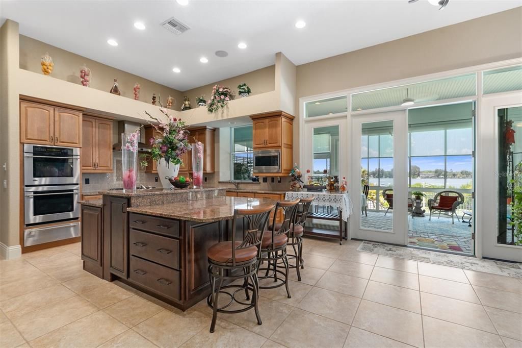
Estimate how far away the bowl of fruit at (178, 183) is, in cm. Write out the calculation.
Opposite edges: (166, 179), (190, 179)
Actual size ~ 32.2 cm
Size in the image = 190 - 166 = 24 px
Focal length ~ 240 px
Distance from the camera = focal length * actual size / size in the image = 240 * 32.2 / 24 = 322.0 cm
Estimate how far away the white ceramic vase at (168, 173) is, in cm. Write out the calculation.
Opposite edges: (164, 158), (164, 188)
Actual size ~ 39.5 cm
Size in the image = 188 - 158 = 30 px
Distance from the camera = focal length * actual size / size in the image = 240 * 39.5 / 30 = 316.0 cm
